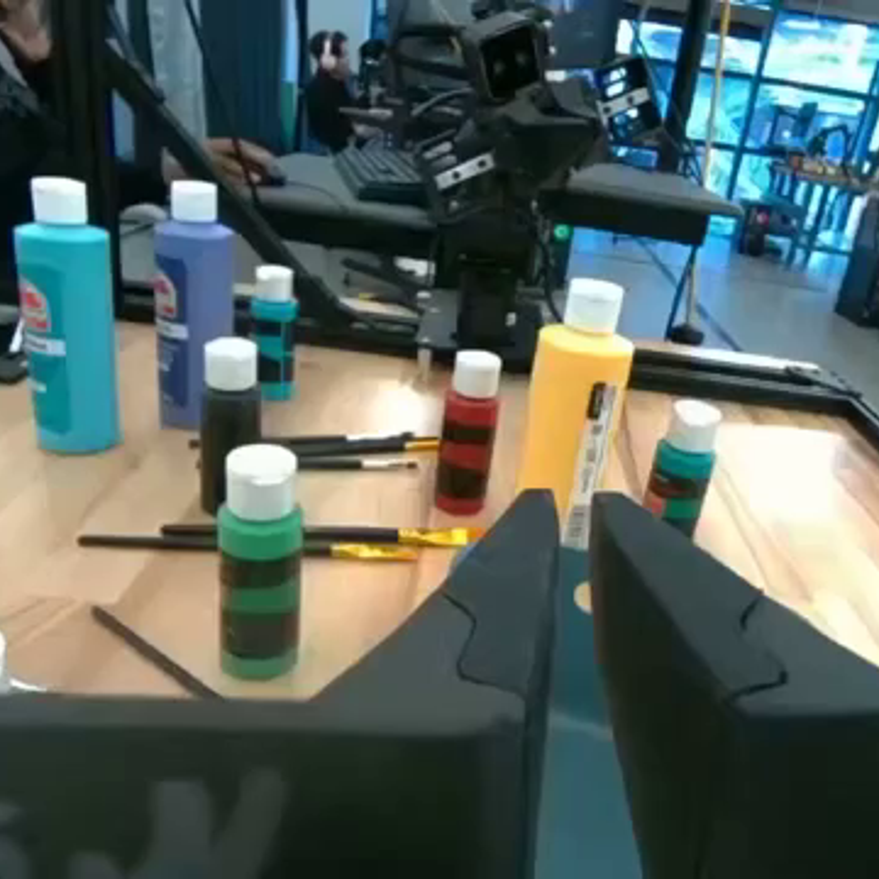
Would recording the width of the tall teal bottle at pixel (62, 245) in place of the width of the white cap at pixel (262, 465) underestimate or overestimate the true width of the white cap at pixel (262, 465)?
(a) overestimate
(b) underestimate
a
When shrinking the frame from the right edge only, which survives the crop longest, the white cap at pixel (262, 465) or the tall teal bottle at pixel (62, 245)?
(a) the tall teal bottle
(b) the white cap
a
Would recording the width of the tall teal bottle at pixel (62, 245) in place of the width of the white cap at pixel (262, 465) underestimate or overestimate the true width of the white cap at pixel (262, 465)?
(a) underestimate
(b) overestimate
b
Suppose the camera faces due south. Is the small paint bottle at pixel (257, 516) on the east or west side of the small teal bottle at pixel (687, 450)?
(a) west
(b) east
b
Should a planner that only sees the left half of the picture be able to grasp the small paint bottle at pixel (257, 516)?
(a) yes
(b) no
a
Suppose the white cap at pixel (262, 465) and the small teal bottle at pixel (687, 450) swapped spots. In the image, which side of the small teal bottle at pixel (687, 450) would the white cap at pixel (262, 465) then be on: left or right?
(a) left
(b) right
b
